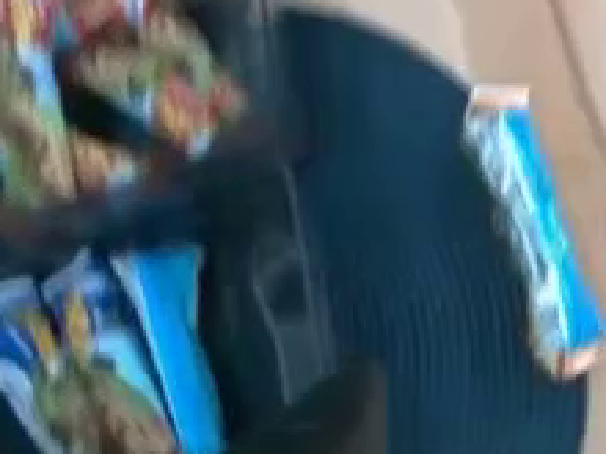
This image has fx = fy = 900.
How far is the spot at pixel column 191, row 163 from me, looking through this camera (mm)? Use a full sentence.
Looking through the camera, the spot at pixel column 191, row 163 is about 388 mm away.
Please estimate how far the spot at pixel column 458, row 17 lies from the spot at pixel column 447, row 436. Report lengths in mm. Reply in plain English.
Straight-line distance, the spot at pixel column 458, row 17 to the spot at pixel column 447, row 436: 199 mm.
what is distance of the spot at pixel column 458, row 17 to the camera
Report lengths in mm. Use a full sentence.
Relative to the camera, the spot at pixel column 458, row 17 sits at a depth of 432 mm.
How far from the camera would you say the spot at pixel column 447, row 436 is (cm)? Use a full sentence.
The camera sees the spot at pixel column 447, row 436 at a depth of 37.4 cm.
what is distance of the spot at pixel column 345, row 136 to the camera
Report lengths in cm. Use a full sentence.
The camera is separated from the spot at pixel column 345, row 136 by 43.0 cm.
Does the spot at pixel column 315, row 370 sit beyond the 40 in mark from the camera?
No.
